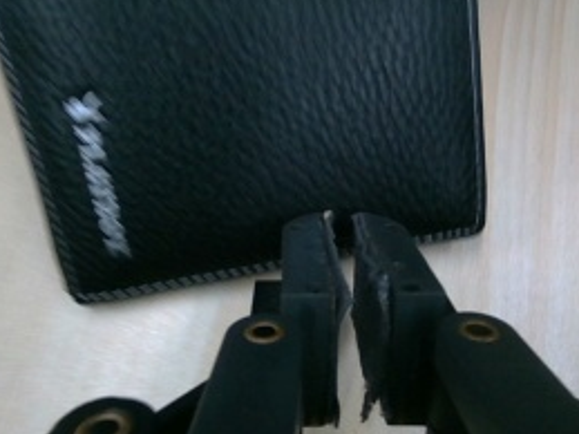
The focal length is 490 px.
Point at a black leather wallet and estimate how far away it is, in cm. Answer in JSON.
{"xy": [244, 83], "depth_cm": 11.5}
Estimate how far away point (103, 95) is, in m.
0.112
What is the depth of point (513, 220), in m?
0.129
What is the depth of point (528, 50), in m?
0.146
